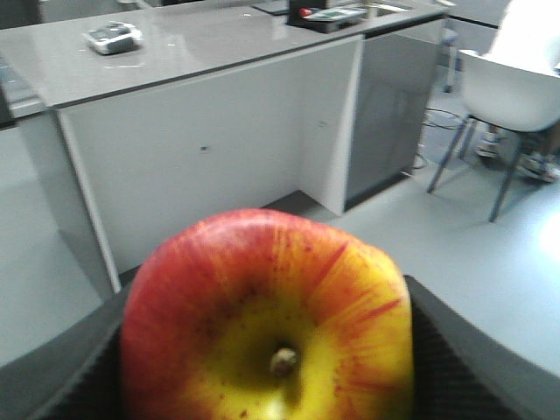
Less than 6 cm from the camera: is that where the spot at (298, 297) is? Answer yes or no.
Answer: no
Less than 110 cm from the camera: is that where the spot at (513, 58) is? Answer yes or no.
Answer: no
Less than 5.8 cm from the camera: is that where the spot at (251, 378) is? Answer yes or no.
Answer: no
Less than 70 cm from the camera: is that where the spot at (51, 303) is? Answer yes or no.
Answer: no
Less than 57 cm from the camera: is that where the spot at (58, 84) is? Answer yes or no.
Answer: no
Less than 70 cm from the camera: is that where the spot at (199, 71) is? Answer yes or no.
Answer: no
